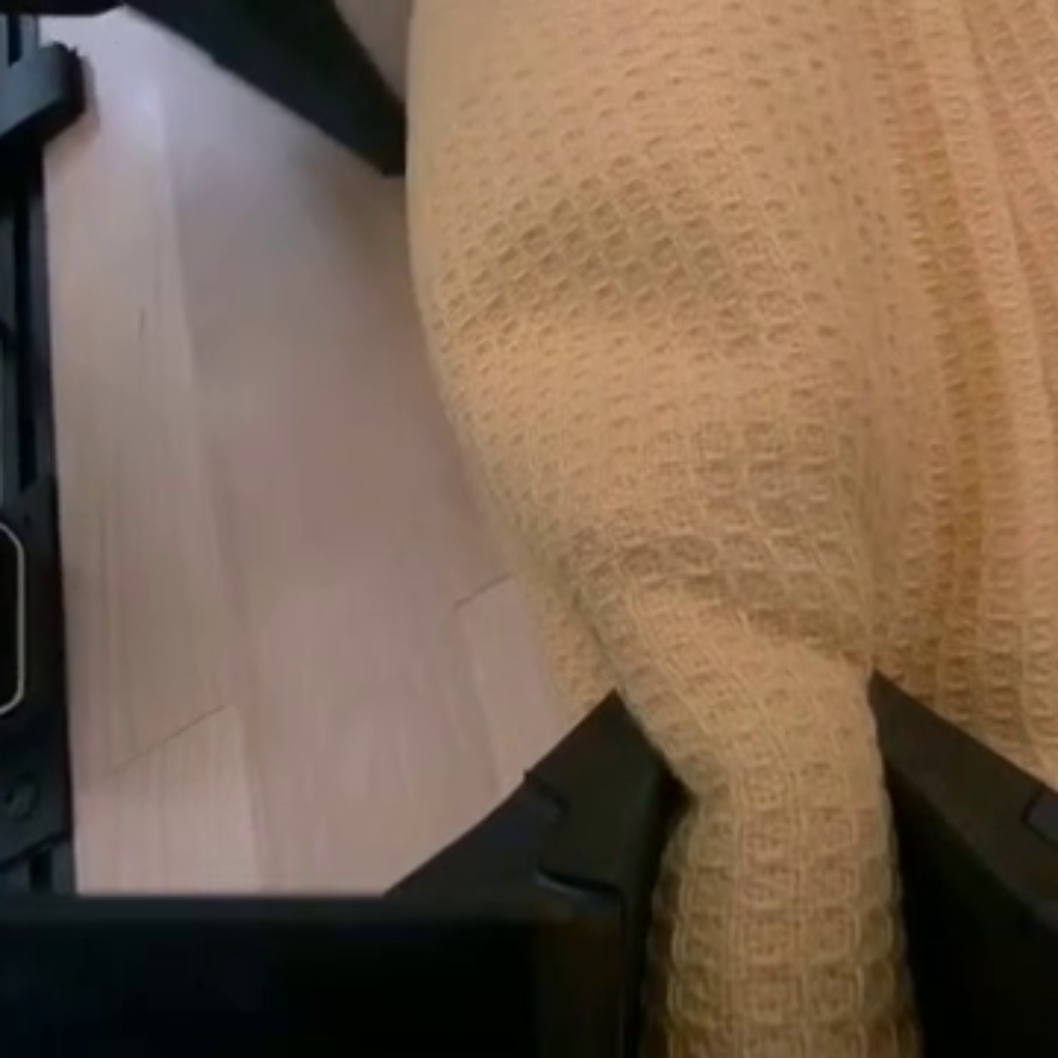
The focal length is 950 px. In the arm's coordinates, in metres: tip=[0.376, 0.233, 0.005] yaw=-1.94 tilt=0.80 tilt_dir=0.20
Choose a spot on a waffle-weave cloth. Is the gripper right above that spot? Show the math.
Waffle-weave cloth: at (765, 792)
Where the gripper would land: (759, 696)
Gap right in the picture ≈ 0.011 m
Gap up in the picture ≈ -0.011 m
Picture right, in the arm's axes = (cos(yaw), sin(yaw)) = (cos(-1.94), sin(-1.94)) = (-0.361, -0.933)
Picture up, in the arm's axes = (-sin(yaw), cos(yaw)) = (0.933, -0.361)
Move = gap right × picture right + gap up × picture up = 0.011 × (-0.361, -0.933) + (-0.011) × (0.933, -0.361) = (-0.014, -0.006) m
Target = tip + move = (0.376, 0.233) + (-0.014, -0.006) = (0.362, 0.227) m
Distance to move = √((-0.014)² + (-0.006)²) = 0.015 m
Lined up (within 0.02 m)? 0.015 < 0.02, so yes
